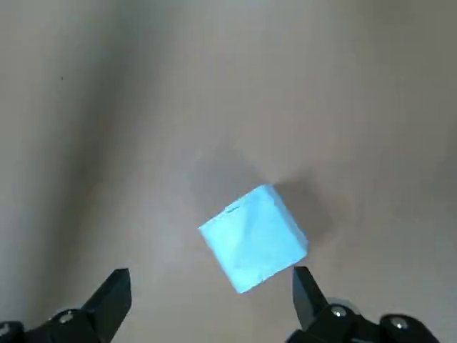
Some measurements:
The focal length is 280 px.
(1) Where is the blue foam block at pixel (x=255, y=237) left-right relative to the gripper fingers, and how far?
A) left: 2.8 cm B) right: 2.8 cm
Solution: B
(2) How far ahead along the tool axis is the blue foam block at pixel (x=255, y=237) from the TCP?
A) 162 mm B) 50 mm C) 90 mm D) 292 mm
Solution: B
